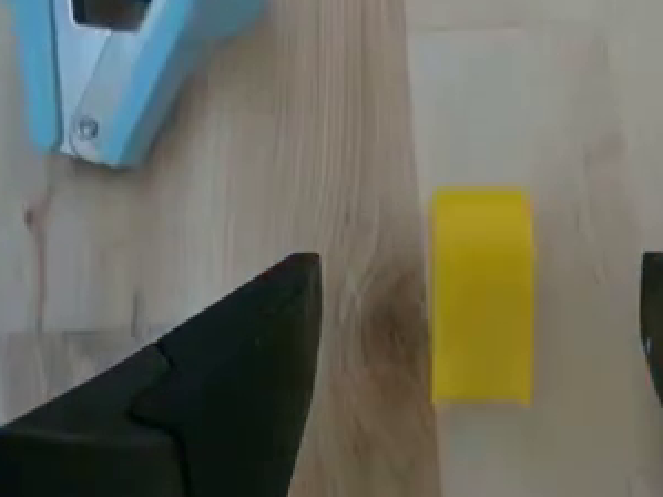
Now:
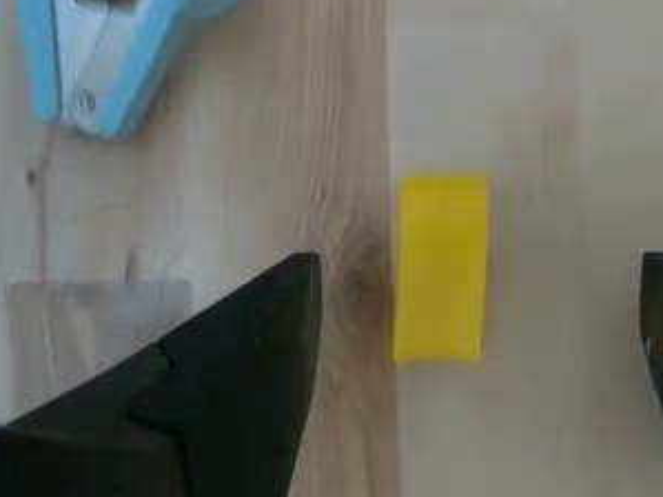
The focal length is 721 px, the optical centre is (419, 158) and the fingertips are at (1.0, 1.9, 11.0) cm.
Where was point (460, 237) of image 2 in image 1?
[499, 258]
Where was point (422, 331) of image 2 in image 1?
[461, 367]
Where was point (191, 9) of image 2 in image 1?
[198, 27]
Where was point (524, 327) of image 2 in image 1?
[577, 363]
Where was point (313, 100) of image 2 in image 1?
[332, 122]
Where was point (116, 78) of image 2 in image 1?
[119, 102]
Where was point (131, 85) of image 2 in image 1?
[135, 108]
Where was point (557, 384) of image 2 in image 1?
[619, 428]
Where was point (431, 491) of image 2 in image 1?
out of view
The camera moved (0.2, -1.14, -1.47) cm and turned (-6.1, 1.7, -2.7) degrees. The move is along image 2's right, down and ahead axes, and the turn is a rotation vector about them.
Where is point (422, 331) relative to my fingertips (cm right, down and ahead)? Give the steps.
Match in image 1: (461, 367)
Lens distortion: small
With the camera's turn undone = (461, 367) rotated by (6.1, -1.7, 2.7) degrees = (431, 287)
Parallax in y = 287 - 331 = -44 px
Pixels from centre = 287 - 158 = 129 px
Depth = (focal length * move down - pixels from centre * move ahead) / parallax = (721 * (-1.14) - 129 * (-1.47)) / (-44) = (-821.94 - (-189.63)) / (-44) = -632.31 / (-44) = 14.4 cm
Right of the camera = (x - centre x) * depth / focal length = (422 - 419) * 14.4 / 721 = 0.1 cm
Down from the camera = (y - centre y) * depth / focal length = (331 - 158) * 14.4 / 721 = 3.5 cm
From the fingertips = (right, down, depth) - fingertips = (0.1, 3.5, 14.4) - (1.0, 1.9, 11.0) = (-0.9, 1.6, 3.4) cm
Would closing now pinch that exact spot? no
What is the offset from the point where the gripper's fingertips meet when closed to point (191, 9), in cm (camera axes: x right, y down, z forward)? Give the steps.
Match in image 1: (198, 27)
Lens distortion: small
With the camera's turn undone = (198, 27) rotated by (6.1, -1.7, 2.7) degrees = (177, -67)
Parallax in y = -67 - 9 = -76 px
Pixels from centre = -67 - 158 = -225 px
Depth = (focal length * move down - pixels from centre * move ahead) / parallax = (721 * (-1.14) - (-225) * (-1.47)) / (-76) = (-821.94 - 330.75) / (-76) = -1152.69 / (-76) = 15.2 cm
Right of the camera = (x - centre x) * depth / focal length = (191 - 419) * 15.2 / 721 = -4.8 cm
Down from the camera = (y - centre y) * depth / focal length = (9 - 158) * 15.2 / 721 = -3.1 cm
From the fingertips = (right, down, depth) - fingertips = (-4.8, -3.1, 15.2) - (1.0, 1.9, 11.0) = (-5.8, -5.0, 4.2) cm
Would closing now pinch that exact spot? no
